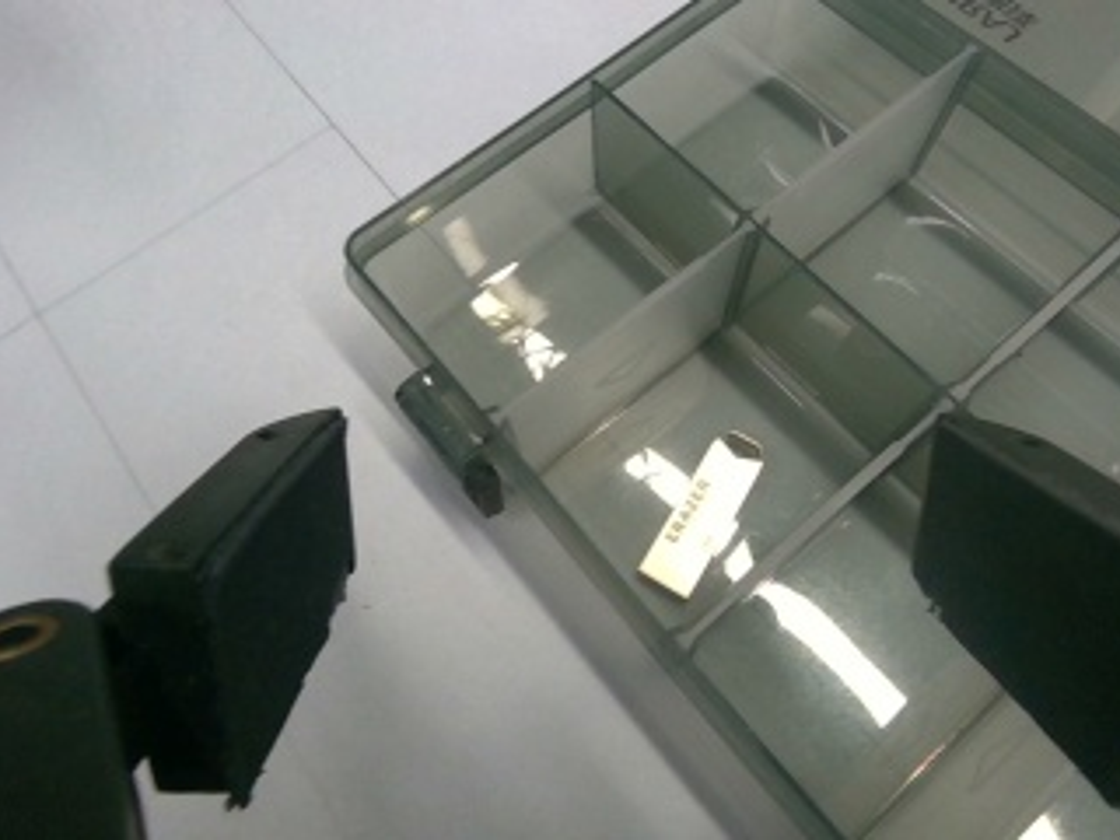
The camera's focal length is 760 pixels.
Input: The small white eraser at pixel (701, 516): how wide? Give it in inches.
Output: Maybe 0.5 in.
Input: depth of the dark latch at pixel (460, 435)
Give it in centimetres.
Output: It's about 13.9 cm away.
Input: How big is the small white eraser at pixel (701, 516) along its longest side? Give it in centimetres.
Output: 3.8 cm end to end.
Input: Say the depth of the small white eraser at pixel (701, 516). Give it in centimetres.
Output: Roughly 16.2 cm.
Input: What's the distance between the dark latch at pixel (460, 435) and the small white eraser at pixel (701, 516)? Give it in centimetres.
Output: ~5.7 cm
